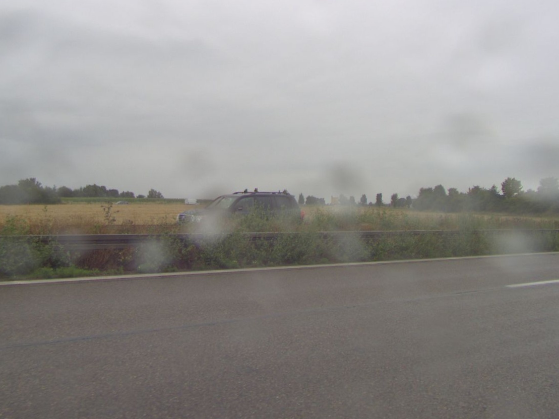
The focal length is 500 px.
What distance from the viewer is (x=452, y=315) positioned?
7138mm

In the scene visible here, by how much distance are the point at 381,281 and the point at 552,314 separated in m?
2.78

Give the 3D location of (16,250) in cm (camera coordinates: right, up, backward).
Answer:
(-500, -77, -885)

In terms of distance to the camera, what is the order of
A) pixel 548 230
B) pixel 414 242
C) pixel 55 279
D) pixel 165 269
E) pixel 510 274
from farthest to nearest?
1. pixel 548 230
2. pixel 414 242
3. pixel 510 274
4. pixel 165 269
5. pixel 55 279

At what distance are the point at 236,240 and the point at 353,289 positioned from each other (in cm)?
369

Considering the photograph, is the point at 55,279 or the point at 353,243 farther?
the point at 353,243

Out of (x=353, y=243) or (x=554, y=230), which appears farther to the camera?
(x=554, y=230)

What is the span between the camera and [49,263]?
914 cm

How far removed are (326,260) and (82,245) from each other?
19.9 ft

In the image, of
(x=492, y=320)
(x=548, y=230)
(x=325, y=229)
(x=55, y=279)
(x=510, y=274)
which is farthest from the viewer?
(x=548, y=230)

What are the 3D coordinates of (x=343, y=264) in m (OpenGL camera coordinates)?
(1.47, -1.25, -12.14)

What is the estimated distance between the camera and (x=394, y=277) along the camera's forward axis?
10.2 metres

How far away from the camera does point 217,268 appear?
10.8 m

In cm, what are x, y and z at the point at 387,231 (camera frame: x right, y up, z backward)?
(309, -63, -1517)

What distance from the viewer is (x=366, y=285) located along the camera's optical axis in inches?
361

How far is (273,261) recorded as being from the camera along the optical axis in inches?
477

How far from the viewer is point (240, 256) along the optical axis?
1167 centimetres

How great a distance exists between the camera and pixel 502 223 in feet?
65.6

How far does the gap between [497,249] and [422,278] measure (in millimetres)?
8867

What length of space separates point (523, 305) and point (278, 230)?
5.79 meters

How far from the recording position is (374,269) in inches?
446

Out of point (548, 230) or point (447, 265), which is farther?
point (548, 230)

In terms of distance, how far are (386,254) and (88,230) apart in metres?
8.38
